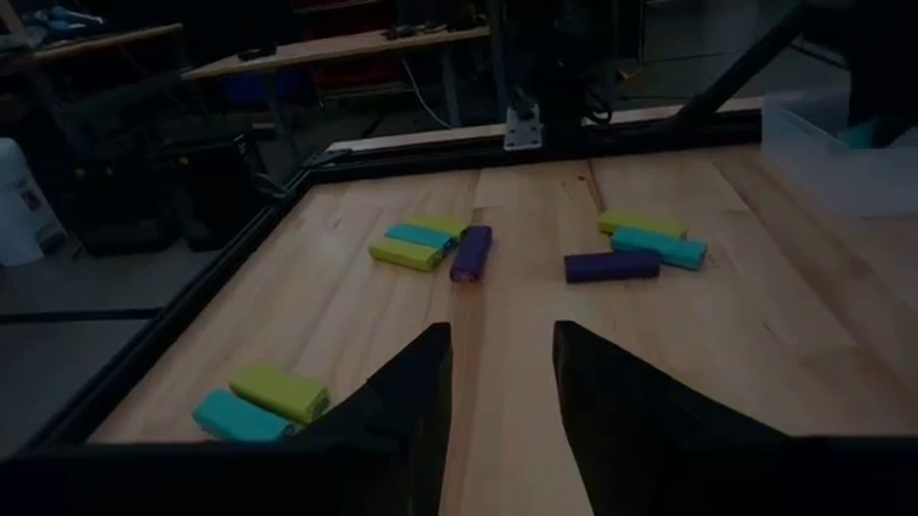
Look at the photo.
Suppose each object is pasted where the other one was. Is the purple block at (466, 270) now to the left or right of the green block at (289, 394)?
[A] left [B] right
A
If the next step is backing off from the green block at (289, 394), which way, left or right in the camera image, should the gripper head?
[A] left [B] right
B
